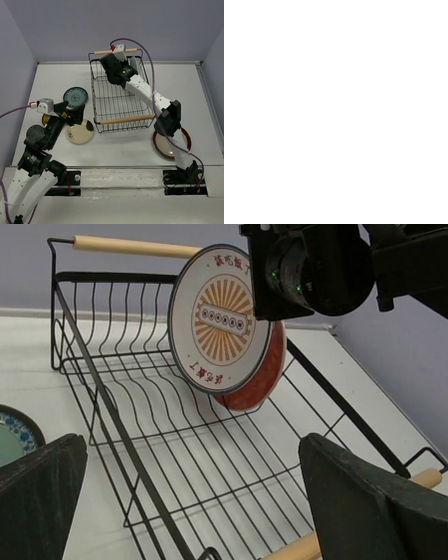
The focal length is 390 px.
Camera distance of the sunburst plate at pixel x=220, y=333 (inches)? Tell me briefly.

Depth: 21.5 in.

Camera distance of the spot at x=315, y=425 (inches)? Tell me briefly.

Depth: 28.3 in.

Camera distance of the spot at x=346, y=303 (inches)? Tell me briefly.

Depth: 11.0 in.

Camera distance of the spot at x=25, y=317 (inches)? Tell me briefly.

Depth: 25.2 in.

